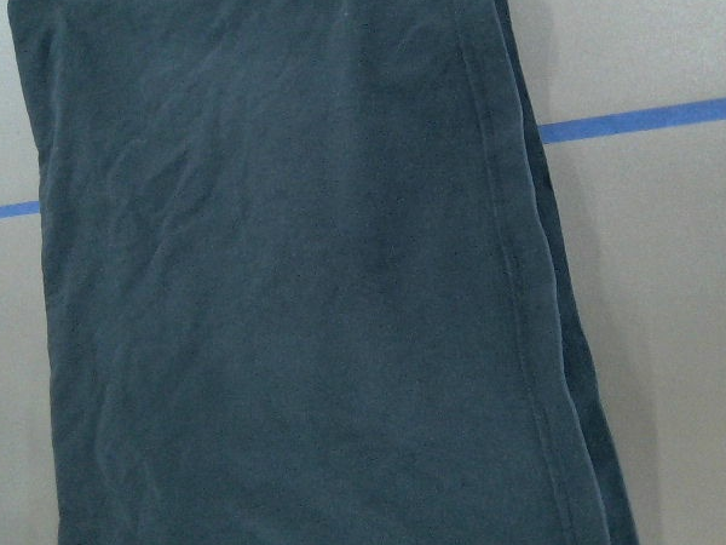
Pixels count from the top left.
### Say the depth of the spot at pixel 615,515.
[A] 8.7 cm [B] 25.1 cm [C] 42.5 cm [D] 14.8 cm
[B] 25.1 cm

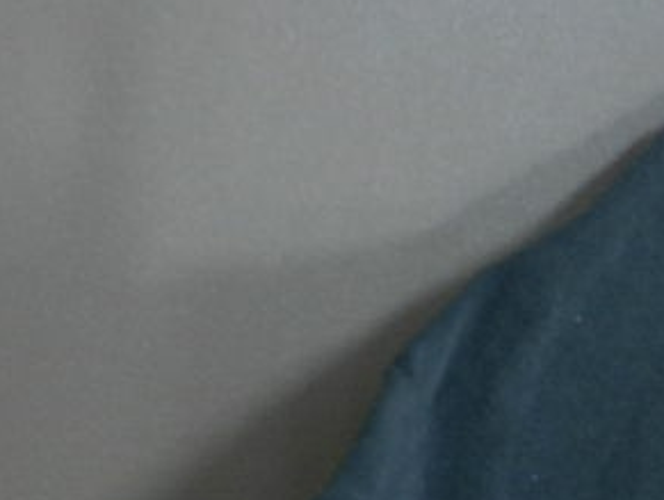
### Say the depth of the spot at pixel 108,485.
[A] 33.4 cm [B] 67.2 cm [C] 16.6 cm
[C] 16.6 cm

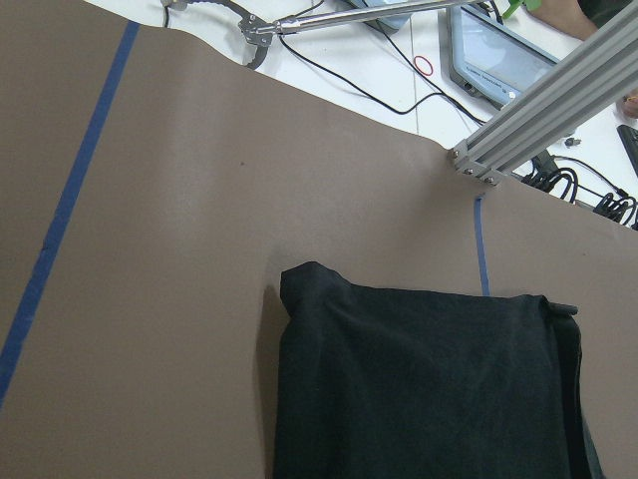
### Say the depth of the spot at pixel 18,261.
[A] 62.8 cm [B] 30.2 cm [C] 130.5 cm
[B] 30.2 cm

